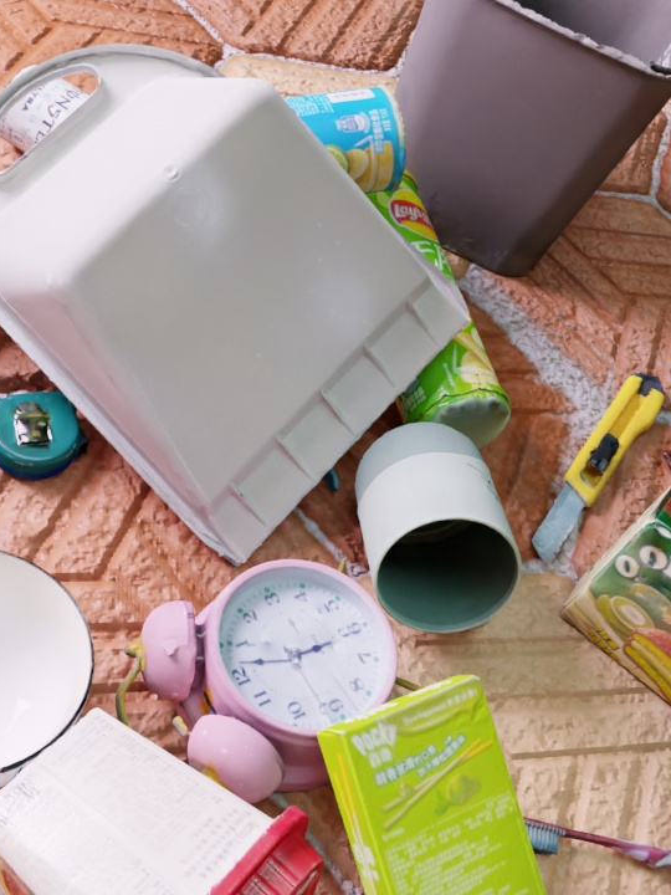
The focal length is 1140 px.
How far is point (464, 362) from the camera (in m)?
0.749
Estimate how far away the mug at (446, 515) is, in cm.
66.9
